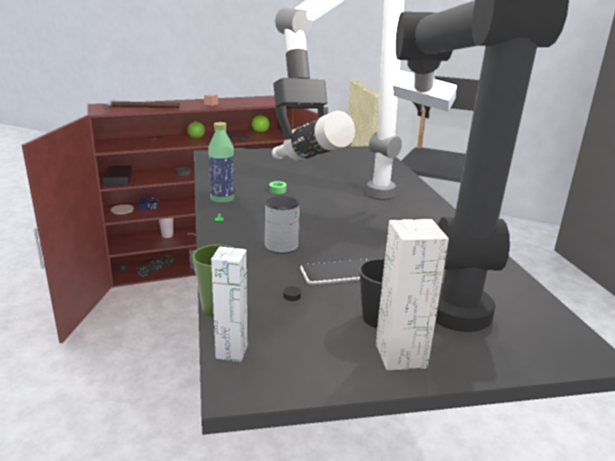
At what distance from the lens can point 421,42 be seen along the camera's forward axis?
101.4 cm

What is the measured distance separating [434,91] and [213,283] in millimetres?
686

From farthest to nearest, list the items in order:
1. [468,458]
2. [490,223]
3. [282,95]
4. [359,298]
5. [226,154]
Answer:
[468,458] > [226,154] > [282,95] > [359,298] > [490,223]

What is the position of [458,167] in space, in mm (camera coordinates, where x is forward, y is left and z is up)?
(2742, -753, 312)

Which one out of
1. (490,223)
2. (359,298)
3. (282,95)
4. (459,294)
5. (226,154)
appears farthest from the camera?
(226,154)

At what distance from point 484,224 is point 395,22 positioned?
655 millimetres

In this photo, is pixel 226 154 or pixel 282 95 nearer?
pixel 282 95

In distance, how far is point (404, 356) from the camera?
843mm

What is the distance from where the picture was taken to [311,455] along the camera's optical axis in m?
1.638

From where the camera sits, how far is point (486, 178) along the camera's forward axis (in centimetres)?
85.2

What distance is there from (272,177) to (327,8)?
53.9 centimetres

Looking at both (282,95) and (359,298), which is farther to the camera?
(282,95)

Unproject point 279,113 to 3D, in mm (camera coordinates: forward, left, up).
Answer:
(1244, 64, 267)

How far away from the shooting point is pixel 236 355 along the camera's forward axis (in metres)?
0.848

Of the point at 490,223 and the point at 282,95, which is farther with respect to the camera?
the point at 282,95

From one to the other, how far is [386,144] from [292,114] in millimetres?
1066

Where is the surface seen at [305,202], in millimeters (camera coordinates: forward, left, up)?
(1470, 7, 75)

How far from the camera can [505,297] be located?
3.487ft

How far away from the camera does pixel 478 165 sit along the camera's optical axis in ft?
2.787

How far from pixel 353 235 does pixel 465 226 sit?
1.377 ft

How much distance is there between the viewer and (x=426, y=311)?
813 millimetres

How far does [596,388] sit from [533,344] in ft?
0.362

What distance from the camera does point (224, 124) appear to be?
1.387 m
